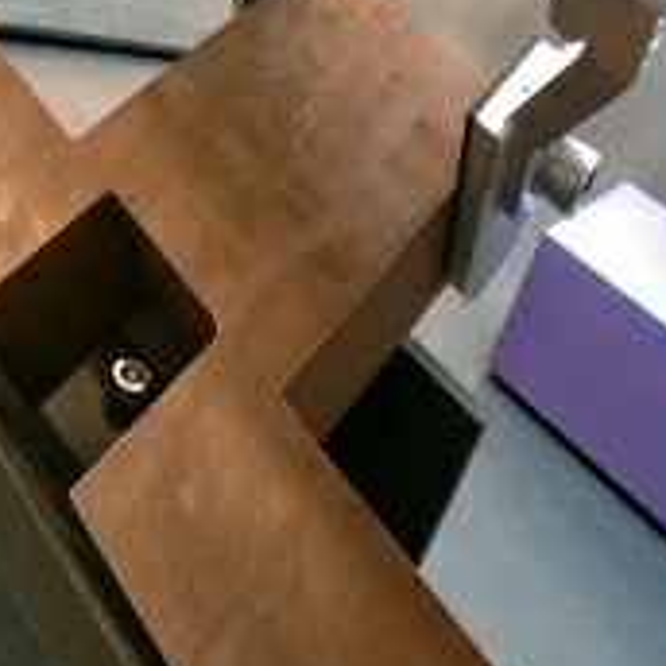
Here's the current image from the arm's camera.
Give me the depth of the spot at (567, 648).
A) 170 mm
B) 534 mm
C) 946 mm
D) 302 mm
A
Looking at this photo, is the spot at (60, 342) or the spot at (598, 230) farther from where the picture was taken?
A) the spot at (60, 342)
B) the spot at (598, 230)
B
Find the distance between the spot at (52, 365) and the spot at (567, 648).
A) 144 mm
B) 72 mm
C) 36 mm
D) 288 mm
A
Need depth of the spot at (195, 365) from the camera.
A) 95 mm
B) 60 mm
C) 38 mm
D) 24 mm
A
